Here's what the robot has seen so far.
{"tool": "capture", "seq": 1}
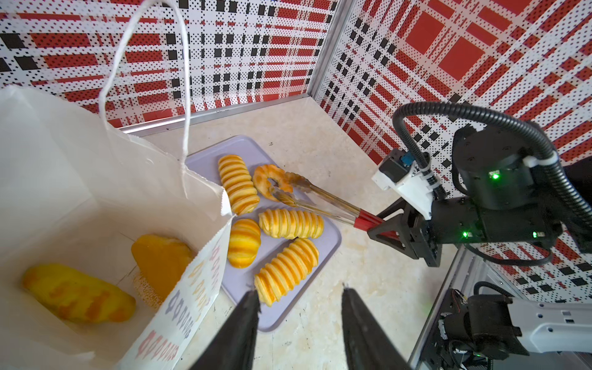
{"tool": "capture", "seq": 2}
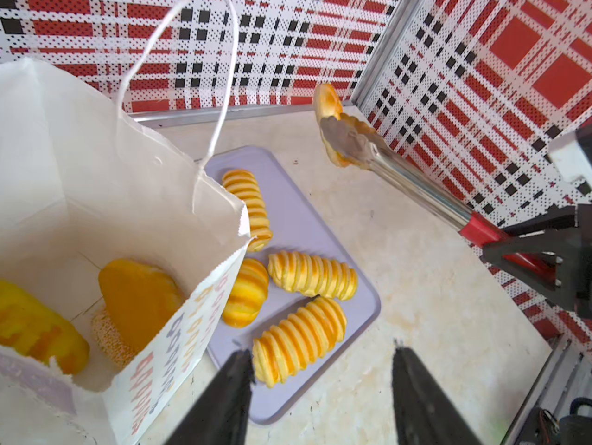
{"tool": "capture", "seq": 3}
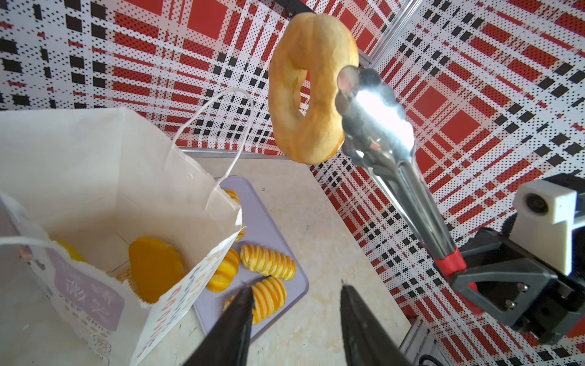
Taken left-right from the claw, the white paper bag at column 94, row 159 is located 26.3 centimetres left.
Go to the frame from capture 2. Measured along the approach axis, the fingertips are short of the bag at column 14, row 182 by 19.0 centimetres.
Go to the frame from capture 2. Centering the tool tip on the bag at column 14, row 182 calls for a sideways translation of 26.8 centimetres left.
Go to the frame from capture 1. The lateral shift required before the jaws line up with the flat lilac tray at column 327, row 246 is 6.8 centimetres right.
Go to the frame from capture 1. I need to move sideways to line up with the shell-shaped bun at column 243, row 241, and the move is 9.9 centimetres left.
